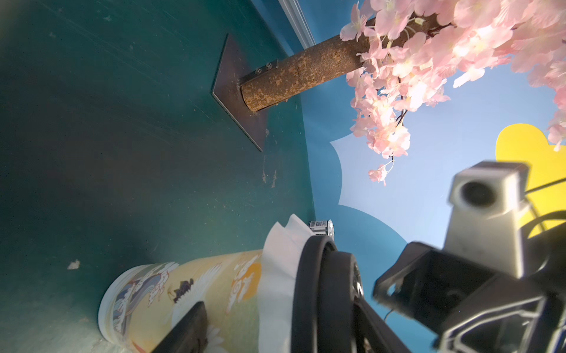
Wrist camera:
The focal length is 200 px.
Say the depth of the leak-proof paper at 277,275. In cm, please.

approx. 8.1 cm

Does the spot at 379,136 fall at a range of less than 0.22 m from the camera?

no

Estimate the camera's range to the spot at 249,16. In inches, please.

approx. 15.6 in

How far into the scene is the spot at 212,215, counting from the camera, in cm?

approx. 25.8 cm

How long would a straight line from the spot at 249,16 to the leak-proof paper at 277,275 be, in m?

approx. 0.477 m

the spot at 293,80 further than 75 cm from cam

no

